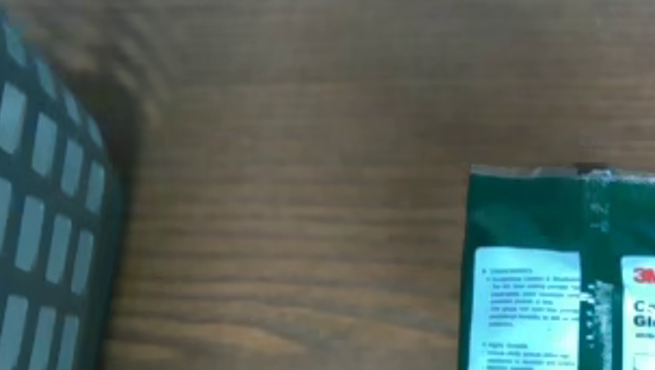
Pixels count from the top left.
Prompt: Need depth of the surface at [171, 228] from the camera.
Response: 37.7 centimeters

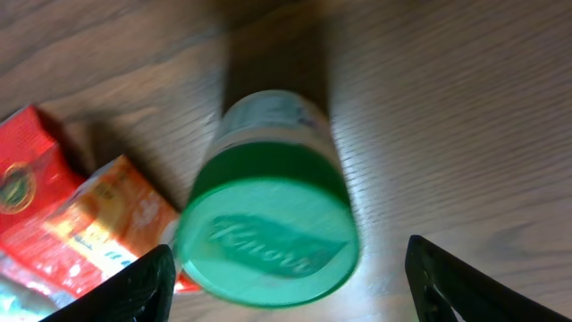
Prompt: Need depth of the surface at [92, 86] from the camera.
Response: 15.7 centimeters

